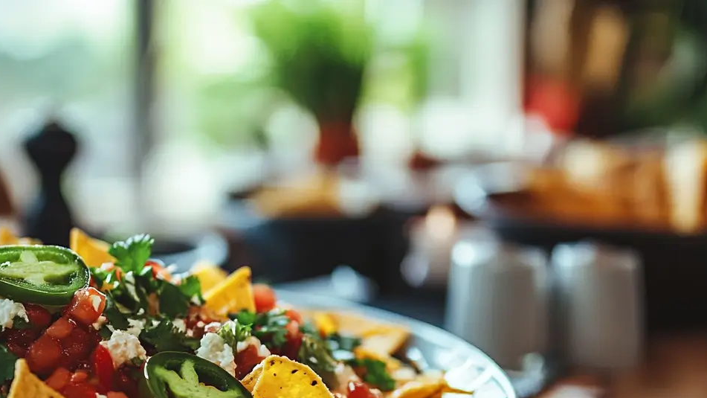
width of the salt shaker seen at [499, 300] in scene (metres) = 0.05
the salt shaker seen at [499, 300] depth (metres) = 0.69
